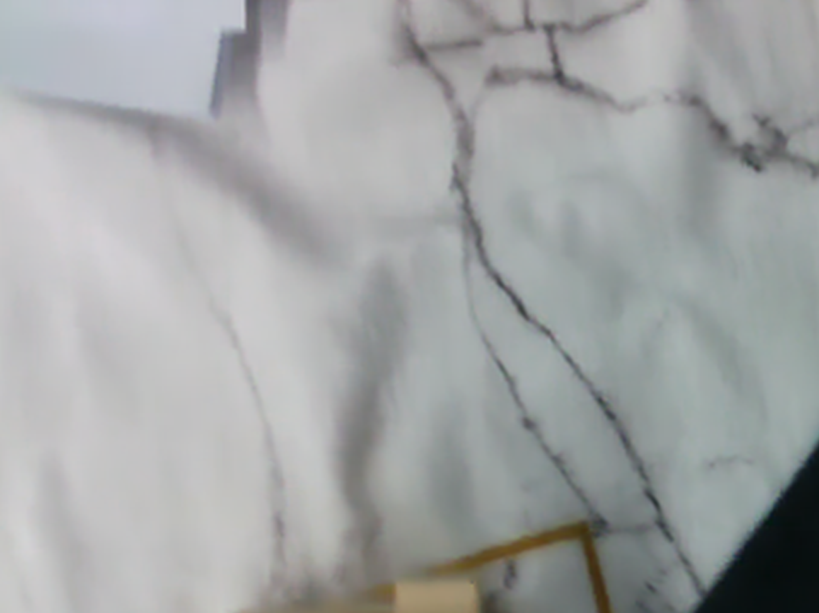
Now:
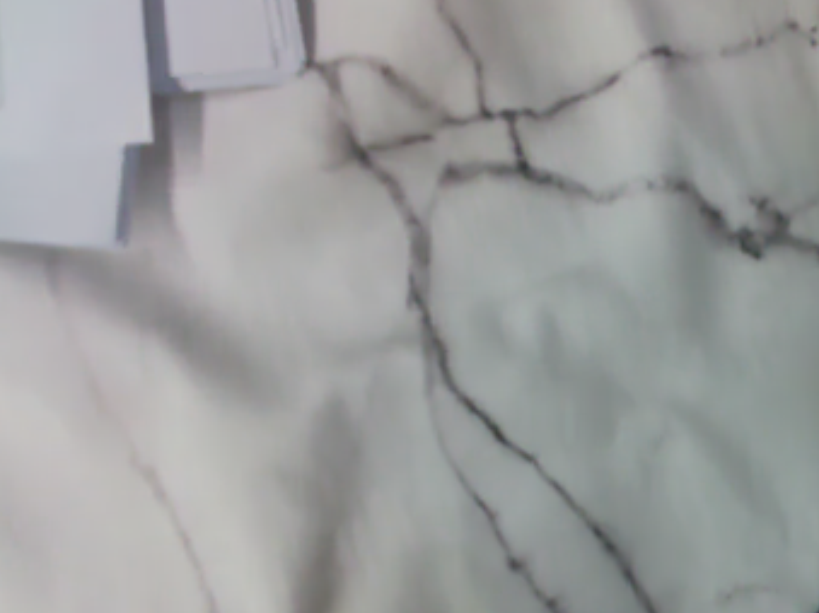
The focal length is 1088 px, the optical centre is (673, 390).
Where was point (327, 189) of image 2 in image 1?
[388, 82]
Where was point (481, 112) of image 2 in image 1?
[525, 23]
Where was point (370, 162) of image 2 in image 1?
[427, 62]
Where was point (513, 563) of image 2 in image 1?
[527, 422]
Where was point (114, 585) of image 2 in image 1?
[189, 410]
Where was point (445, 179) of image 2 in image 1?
[491, 81]
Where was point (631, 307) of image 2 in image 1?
[644, 205]
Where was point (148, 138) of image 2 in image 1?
[241, 27]
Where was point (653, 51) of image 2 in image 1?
out of view
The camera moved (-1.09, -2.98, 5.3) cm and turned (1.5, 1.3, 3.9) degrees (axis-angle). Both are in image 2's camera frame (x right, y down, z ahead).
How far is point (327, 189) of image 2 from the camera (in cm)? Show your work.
Same point in image 1: (388, 82)
Lens distortion: small
Without the rotation = (388, 82) rotated by (-1.5, -1.3, -3.9) degrees = (344, 132)
Disparity in y = 132 - 189 = -57 px
Pixels from centre = 132 - 390 = -258 px
Depth = (focal length · move down - pixels from centre · move ahead) / disparity = (1088 · (-2.98) - (-258) · 5.3) / (-57) = (-3242.24 - (-1367.4)) / (-57) = -1874.84 / (-57) = 32.9 cm
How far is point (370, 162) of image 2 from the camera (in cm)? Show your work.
Same point in image 1: (427, 62)
Lens distortion: small
Without the rotation = (427, 62) rotated by (-1.5, -1.3, -3.9) degrees = (382, 109)
Disparity in y = 109 - 162 = -53 px
Pixels from centre = 109 - 390 = -281 px
Depth = (focal length · move down - pixels from centre · move ahead) / disparity = (1088 · (-2.98) - (-281) · 5.3) / (-53) = (-3242.24 - (-1489.3)) / (-53) = -1752.94 / (-53) = 33.1 cm
